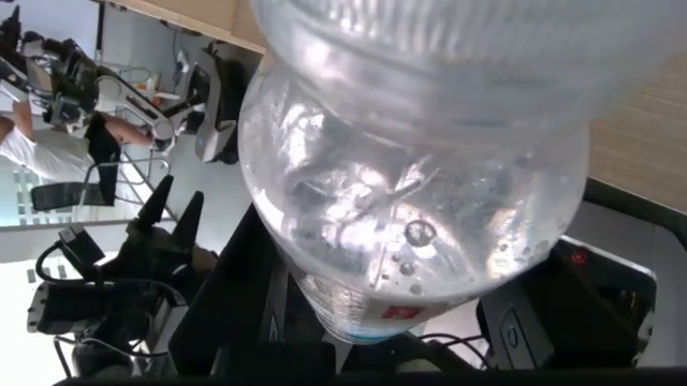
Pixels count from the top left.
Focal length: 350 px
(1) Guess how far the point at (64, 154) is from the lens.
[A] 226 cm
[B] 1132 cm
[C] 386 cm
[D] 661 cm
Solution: A
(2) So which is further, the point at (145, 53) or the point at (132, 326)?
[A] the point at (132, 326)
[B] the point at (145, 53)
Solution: B
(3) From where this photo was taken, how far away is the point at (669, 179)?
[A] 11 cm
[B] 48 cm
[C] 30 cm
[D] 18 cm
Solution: C
